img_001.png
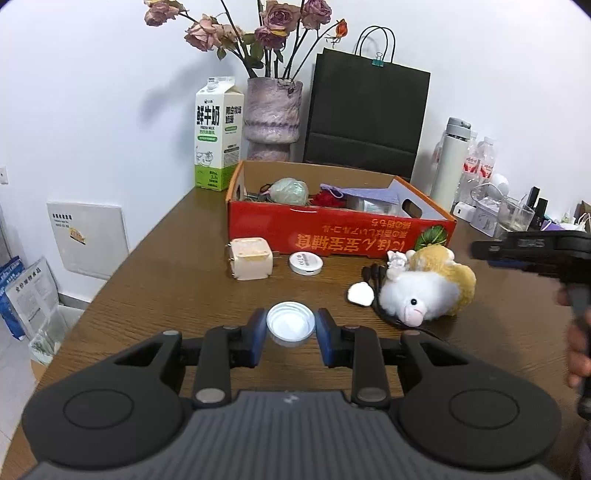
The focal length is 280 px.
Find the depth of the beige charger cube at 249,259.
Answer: 0.288 m.
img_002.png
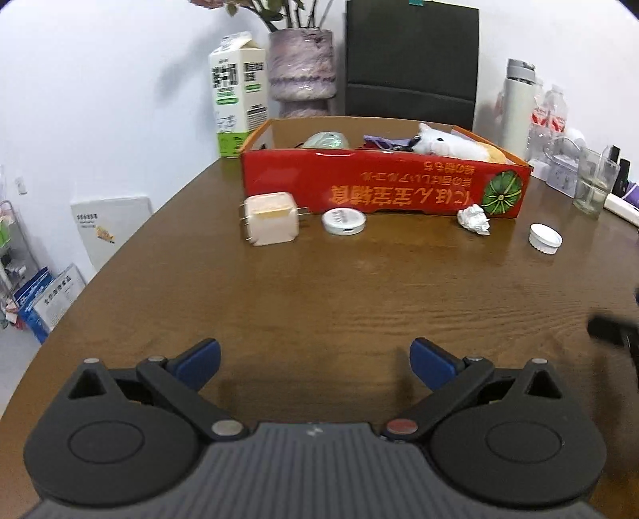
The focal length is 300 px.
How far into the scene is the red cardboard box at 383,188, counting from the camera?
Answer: 0.280 m.
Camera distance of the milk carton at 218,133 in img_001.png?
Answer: 0.471 m.
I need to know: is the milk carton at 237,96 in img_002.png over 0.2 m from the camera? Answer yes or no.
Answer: Yes.
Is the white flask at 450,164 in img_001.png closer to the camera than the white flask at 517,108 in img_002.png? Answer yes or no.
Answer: No.
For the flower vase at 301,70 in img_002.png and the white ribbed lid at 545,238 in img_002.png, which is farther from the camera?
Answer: The flower vase.
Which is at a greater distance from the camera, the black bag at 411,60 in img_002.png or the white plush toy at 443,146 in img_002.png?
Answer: The black bag.
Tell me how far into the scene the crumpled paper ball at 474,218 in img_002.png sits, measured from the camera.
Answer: 0.267 m.
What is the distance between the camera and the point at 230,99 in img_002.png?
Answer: 0.423 m.
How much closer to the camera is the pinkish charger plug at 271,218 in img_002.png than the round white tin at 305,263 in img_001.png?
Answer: 0.082 m.
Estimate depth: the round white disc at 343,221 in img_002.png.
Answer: 0.272 m.
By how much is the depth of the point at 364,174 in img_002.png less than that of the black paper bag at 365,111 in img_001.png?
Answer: 0.255 m.
